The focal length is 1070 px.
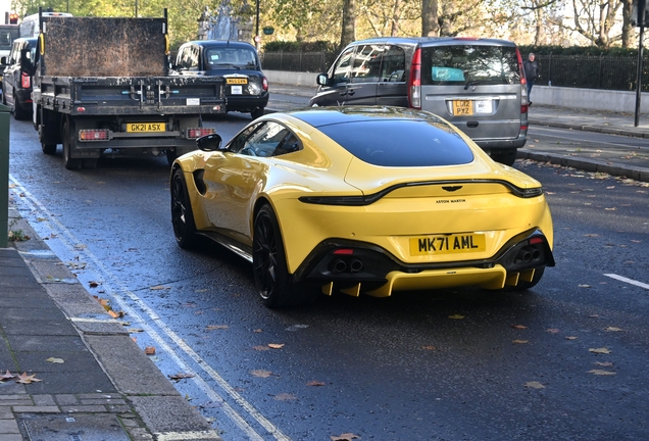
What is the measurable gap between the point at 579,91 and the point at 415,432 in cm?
3220

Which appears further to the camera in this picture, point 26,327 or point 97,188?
point 97,188

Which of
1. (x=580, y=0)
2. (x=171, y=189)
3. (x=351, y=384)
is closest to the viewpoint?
(x=351, y=384)

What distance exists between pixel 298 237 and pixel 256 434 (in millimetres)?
2218

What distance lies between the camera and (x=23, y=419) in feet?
15.1

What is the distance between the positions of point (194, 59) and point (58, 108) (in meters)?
13.8

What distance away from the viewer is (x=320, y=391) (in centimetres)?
554

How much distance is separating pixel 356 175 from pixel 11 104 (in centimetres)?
2202

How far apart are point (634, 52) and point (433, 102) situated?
21.1 meters

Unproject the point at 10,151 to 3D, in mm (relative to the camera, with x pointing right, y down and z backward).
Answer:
(-5605, -1230, -19125)

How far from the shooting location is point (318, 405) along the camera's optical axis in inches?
209

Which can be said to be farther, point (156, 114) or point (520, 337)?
point (156, 114)

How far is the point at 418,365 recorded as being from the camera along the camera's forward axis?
5988mm

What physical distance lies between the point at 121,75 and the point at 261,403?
47.8 ft

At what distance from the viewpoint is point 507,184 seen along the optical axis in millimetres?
7145

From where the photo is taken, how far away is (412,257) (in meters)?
6.81

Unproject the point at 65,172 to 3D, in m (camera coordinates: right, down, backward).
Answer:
(-3.92, -0.73, -16.22)

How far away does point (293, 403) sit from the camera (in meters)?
5.34

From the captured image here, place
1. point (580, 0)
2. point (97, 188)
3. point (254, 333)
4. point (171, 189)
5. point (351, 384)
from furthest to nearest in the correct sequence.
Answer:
point (580, 0), point (97, 188), point (171, 189), point (254, 333), point (351, 384)

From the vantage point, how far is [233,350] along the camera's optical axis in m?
6.37

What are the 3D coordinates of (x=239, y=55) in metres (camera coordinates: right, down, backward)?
(-2.30, -4.45, -28.92)

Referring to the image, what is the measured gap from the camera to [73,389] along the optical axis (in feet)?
16.8
